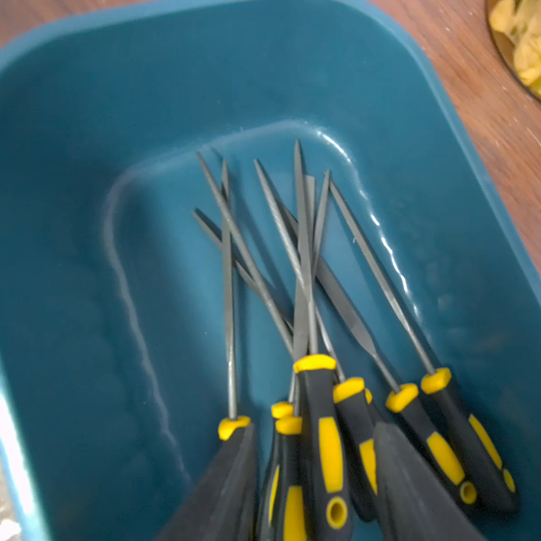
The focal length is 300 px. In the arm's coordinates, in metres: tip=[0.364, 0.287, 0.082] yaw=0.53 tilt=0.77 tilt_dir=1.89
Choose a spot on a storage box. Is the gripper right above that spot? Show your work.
Storage box: pixel (20, 210)
Where the gripper would land: (297, 430)
Gap right in the image: about -0.098 m
Gap up in the image: about 0.068 m
Image right, in the arm's axes = (cos(yaw), sin(yaw)) = (cos(0.53), sin(0.53)) = (0.863, 0.506)
Image up, in the arm's axes = (-sin(yaw), cos(yaw)) = (-0.506, 0.863)
Move = gap right * image right + gap up * image up = -0.098 * (0.863, 0.506) + 0.068 * (-0.506, 0.863) = (-0.119, 0.009) m
New position = tip + move = (0.364, 0.287) + (-0.119, 0.009) = (0.245, 0.296) m
Length of the move = sqrt((-0.119)^2 + 0.009^2) = 0.119 m
Lined up (within 0.02 m)? 0.119 >= 0.02, so no
